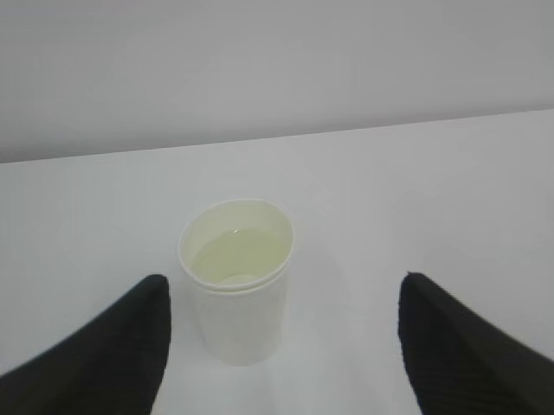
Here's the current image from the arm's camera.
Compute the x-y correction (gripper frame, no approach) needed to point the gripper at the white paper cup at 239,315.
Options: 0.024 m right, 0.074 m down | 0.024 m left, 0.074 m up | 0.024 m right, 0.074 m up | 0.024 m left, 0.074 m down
0.024 m left, 0.074 m down
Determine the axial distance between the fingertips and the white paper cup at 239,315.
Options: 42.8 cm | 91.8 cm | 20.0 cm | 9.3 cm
9.3 cm
